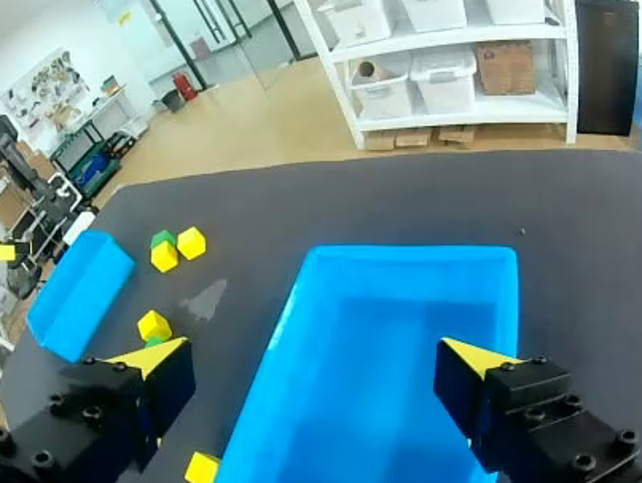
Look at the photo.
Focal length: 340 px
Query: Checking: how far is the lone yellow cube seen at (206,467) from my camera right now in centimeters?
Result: 23.2 cm
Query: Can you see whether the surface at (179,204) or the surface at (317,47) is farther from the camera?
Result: The surface at (317,47)
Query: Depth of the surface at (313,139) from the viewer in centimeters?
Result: 202.9 cm
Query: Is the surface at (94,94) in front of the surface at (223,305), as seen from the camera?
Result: No
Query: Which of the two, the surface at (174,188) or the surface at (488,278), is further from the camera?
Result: The surface at (174,188)
